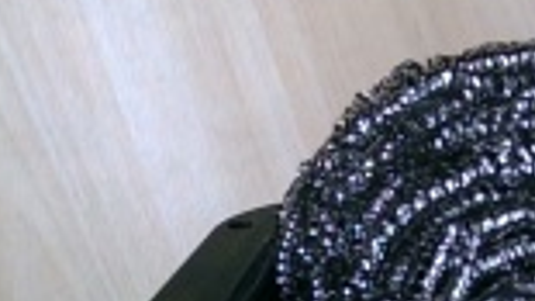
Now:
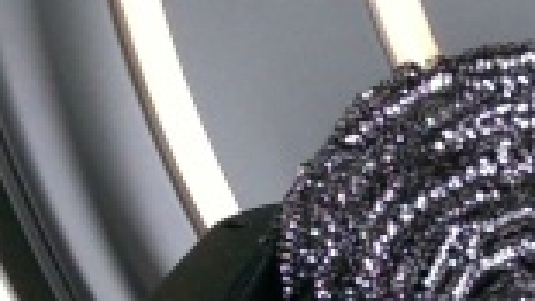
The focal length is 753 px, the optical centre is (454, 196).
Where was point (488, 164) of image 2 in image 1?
moved
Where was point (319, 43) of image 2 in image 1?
out of view
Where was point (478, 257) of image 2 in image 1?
moved
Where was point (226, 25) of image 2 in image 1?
out of view
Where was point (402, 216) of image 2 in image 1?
moved
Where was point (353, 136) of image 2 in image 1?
on the gripper
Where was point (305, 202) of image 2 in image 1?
on the gripper
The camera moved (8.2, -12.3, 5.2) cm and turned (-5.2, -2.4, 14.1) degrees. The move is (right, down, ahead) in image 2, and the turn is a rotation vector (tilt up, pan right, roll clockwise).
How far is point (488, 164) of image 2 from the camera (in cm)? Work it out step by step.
Same point in image 1: it moved, so can't triangulate
Estimated depth ~ 7.0 cm
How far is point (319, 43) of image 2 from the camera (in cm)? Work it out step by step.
Same point in image 1: out of view, so can't triangulate
Estimated depth ~ 12.2 cm
